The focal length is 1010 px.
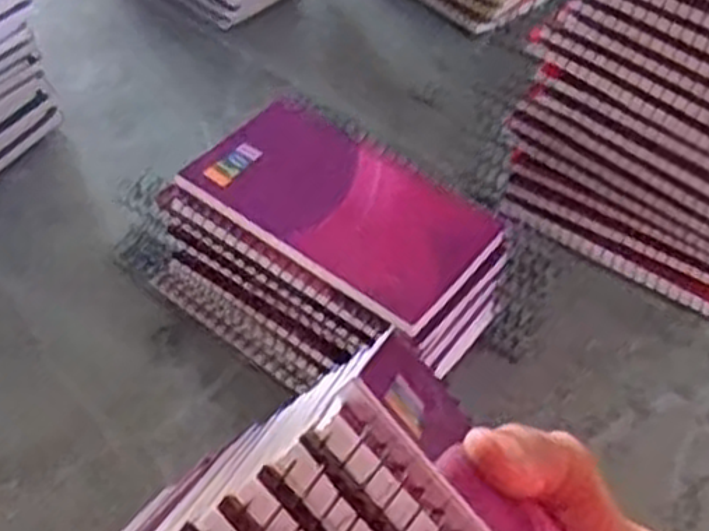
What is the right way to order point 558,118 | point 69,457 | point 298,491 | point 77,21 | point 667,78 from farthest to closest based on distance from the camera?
point 77,21 → point 558,118 → point 667,78 → point 69,457 → point 298,491

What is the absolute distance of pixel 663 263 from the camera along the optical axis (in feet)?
1.79

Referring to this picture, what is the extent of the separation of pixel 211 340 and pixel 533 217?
196 mm

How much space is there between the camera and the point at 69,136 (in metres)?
0.58

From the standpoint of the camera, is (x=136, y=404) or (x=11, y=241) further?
(x=11, y=241)

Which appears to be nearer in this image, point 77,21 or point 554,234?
point 554,234

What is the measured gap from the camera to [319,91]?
2.015 feet

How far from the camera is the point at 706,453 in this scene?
48.4cm

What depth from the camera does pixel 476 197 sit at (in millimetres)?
580

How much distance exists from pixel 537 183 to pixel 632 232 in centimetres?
5.7

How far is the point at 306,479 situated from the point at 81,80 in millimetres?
448

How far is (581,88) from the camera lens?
517 millimetres

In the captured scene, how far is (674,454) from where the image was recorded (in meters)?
0.48

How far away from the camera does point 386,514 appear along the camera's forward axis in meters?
0.22

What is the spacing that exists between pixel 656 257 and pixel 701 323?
0.135ft

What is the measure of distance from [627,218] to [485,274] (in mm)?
123

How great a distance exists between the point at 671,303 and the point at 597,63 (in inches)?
5.35

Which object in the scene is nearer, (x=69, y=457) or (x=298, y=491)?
(x=298, y=491)

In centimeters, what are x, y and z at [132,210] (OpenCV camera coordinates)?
(-10.4, -2.6, 47.1)

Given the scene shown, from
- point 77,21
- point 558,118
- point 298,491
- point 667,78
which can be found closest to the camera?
point 298,491

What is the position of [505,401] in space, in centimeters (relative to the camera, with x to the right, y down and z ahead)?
(7.1, 6.4, 48.3)

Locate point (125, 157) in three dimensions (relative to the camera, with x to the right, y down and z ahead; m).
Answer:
(-0.130, -0.061, 0.566)

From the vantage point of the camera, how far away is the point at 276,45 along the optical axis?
25.02 inches
